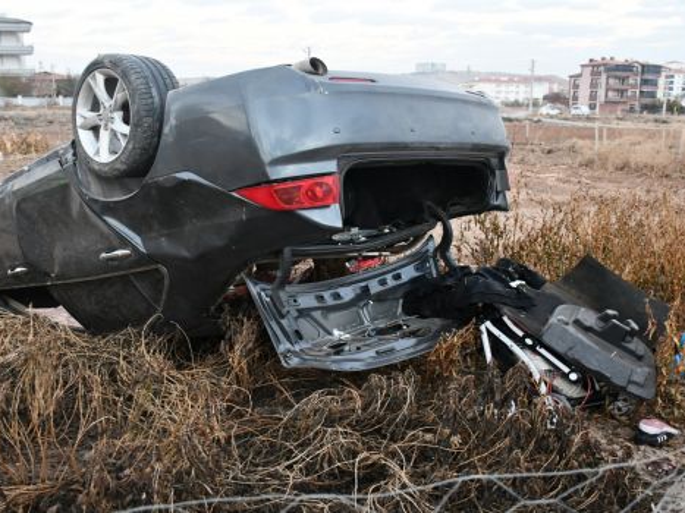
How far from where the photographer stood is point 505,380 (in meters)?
3.35

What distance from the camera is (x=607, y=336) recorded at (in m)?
3.48

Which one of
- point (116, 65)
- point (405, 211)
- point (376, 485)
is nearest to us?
point (376, 485)

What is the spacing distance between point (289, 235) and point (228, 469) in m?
0.96

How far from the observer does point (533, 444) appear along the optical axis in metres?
3.02

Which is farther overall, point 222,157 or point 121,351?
point 121,351

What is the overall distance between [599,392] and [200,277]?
1.91 m

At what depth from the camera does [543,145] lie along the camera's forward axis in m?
26.9

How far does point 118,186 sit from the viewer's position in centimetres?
358

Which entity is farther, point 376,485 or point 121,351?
point 121,351

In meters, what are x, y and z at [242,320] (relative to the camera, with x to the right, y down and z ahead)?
(-0.49, 0.31, 3.79)

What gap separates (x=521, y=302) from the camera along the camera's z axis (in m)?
3.59

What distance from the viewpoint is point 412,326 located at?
3.91m

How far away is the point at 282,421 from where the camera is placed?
330 cm

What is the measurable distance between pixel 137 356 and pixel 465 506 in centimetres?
171

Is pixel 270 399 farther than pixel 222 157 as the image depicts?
Yes

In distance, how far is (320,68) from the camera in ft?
10.7

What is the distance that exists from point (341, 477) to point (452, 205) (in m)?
1.75

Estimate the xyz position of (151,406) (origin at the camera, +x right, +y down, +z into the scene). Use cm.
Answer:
(-81, 64, 328)

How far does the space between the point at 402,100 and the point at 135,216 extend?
132cm

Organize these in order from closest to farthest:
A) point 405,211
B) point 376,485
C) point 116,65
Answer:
point 376,485, point 116,65, point 405,211

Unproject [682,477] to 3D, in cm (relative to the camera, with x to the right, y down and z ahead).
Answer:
(135, 88, 309)

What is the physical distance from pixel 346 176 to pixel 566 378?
1459 millimetres
